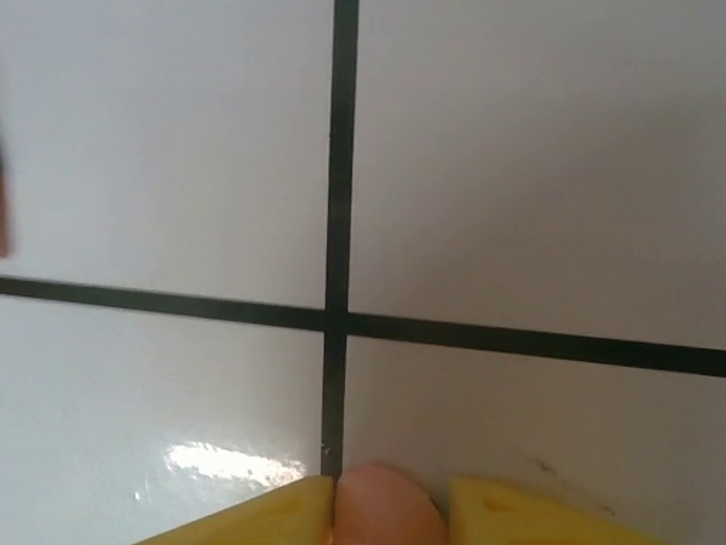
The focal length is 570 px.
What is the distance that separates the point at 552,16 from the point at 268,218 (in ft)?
0.17

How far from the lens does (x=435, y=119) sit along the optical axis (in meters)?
0.08

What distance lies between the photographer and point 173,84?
0.309ft

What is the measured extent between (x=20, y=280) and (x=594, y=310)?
0.10m

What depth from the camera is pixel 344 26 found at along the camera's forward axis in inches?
3.36

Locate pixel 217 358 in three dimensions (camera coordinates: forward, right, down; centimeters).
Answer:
(9.9, -2.6, 1.5)

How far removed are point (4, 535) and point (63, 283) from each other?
0.197ft

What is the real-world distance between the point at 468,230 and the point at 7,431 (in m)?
0.10

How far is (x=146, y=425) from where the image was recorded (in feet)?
0.35

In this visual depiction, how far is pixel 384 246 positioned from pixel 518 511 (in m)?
0.04

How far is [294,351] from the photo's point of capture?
9.5 centimetres

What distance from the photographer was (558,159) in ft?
0.26

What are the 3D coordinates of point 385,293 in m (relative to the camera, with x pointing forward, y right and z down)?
(0.089, 0.004, 0.003)

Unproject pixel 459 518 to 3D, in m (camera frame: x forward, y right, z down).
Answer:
(0.076, 0.013, 0.034)

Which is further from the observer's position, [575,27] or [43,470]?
[43,470]

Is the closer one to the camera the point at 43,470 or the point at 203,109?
the point at 203,109

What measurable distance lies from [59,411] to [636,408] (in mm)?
105

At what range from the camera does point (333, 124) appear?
8.8cm

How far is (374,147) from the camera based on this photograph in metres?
0.09

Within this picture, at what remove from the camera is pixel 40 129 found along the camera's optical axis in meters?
0.10

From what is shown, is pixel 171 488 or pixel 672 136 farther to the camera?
pixel 171 488
